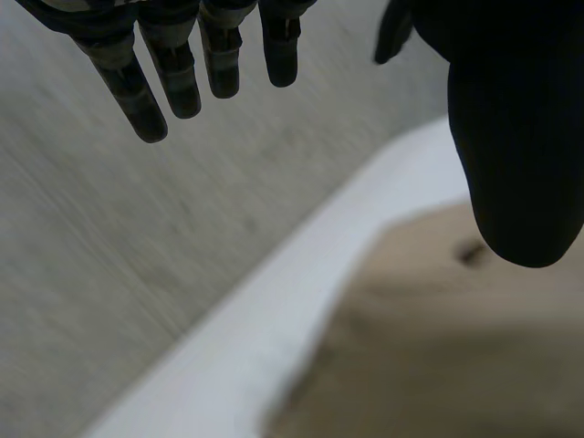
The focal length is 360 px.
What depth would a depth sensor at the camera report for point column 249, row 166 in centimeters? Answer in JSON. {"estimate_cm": 67.3}
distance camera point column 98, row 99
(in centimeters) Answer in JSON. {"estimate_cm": 55.2}
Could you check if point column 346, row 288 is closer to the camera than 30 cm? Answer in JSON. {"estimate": false}
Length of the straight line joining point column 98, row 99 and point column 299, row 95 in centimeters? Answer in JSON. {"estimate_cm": 38.3}
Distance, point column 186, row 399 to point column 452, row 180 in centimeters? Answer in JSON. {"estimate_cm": 40.2}
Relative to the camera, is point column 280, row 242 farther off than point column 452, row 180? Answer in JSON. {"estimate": true}
